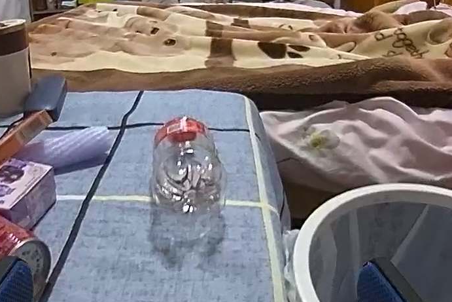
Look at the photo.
Which border of the frame, left or right, lies furthest from the purple milk carton @ (x=21, y=187)?

Right.

Does the purple milk carton @ (x=21, y=187) appear somewhere other than right of the photo's centre?

Yes.

